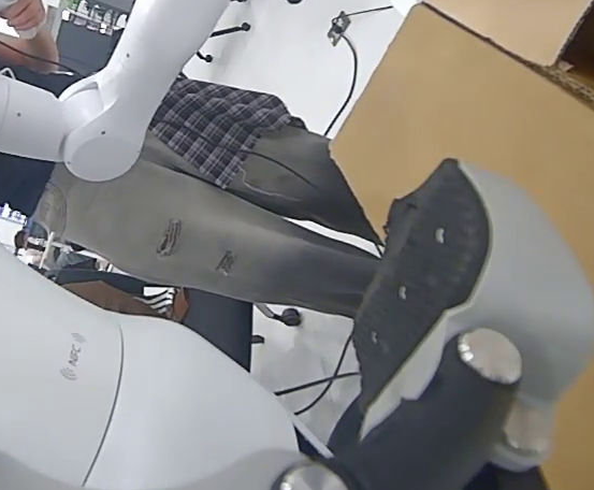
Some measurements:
What is the distance between the camera and pixel [215, 358]? Use m. Just the number.
=> 0.465
how far is pixel [215, 358] from pixel [435, 364] in real life
Use m. Just the number.
=> 0.402
For my depth test, please say which of pixel [474, 345] and pixel [249, 53] is the farther object.
=> pixel [249, 53]
How far away from the viewer does pixel [520, 203] sit? Use m. Just the number.
=> 0.096
